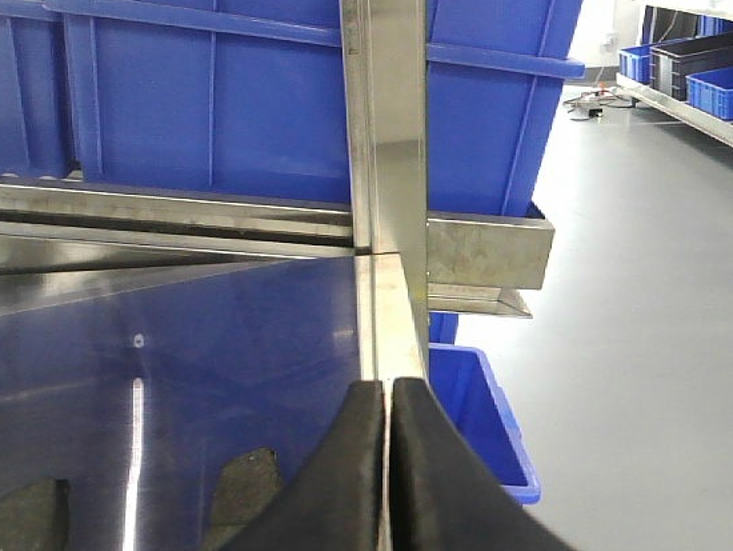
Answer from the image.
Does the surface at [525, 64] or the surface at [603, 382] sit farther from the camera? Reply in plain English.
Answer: I think the surface at [603, 382].
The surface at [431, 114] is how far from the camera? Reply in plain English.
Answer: I'd say 0.61 m.
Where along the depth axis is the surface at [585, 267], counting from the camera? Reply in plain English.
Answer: The camera is 2.34 m from the surface at [585, 267].
